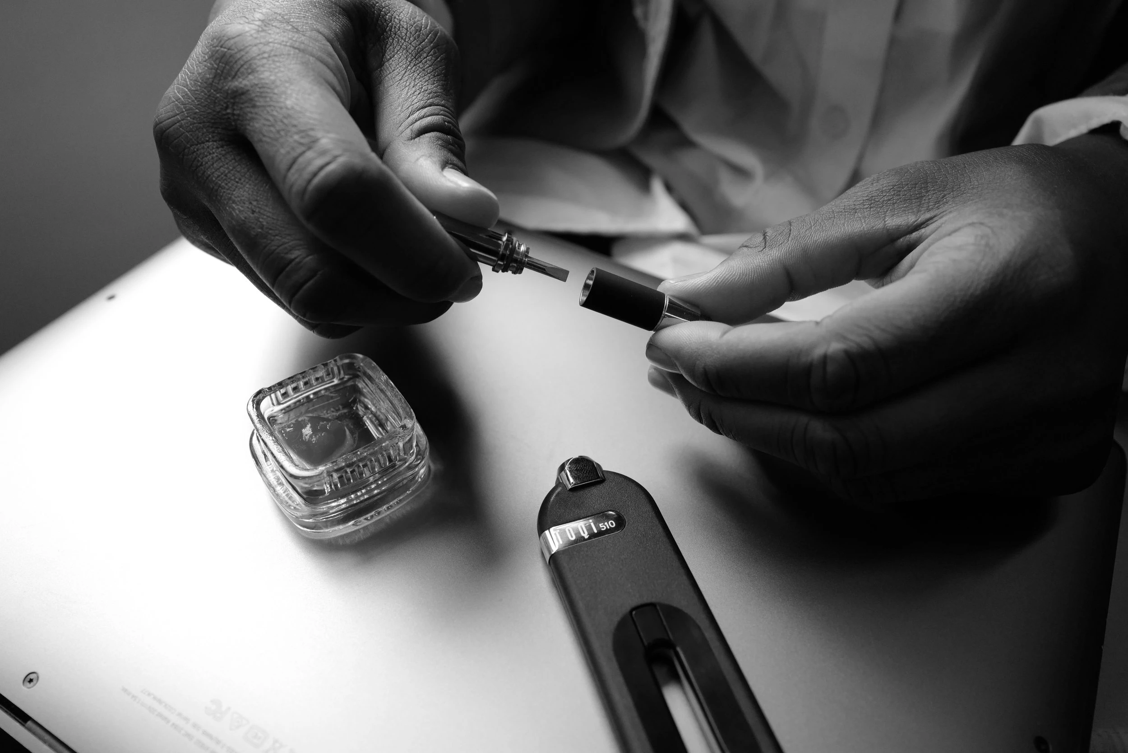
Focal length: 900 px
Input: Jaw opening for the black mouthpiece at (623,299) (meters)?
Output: 0.01 m.
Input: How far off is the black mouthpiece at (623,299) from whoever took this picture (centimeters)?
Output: 19 cm.
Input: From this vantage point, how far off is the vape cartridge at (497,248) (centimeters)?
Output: 19 cm.
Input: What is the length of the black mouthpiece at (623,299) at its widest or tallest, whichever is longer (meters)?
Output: 0.02 m.
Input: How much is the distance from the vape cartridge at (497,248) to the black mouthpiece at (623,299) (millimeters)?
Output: 29 mm.
